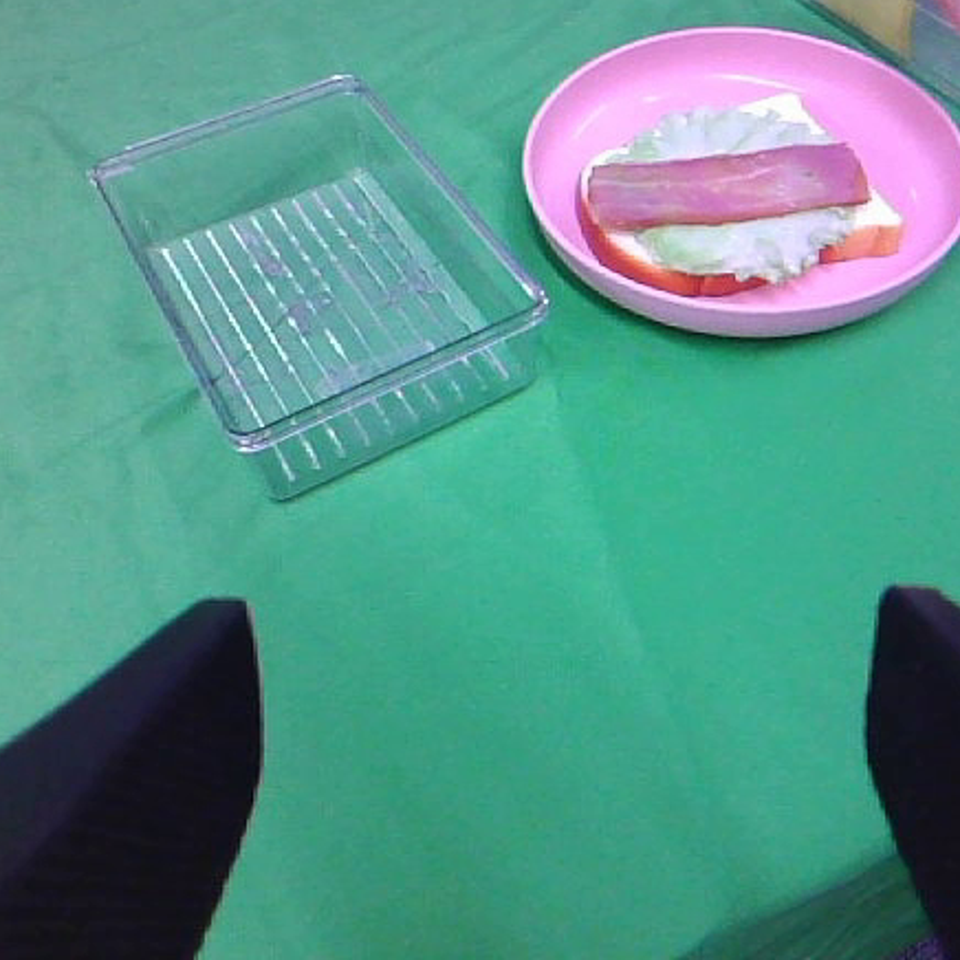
**Question:** If the plate seen at (908, 144) were picked up and set down at the bacon strip seen at (732, 188), which way would it have moved across the image: left or right?
**Answer:** left

**Question:** left or right: which way does the green cloth seen at (566, 635) go to reach the bacon strip seen at (732, 188)?
**Answer:** right

**Question:** which way does the green cloth seen at (566, 635) move in the image to get to the bacon strip seen at (732, 188), up or down?
**Answer:** up

**Question:** Should the plate seen at (908, 144) go down or up in the frame in order to reach the green cloth seen at (566, 635)?
**Answer:** down

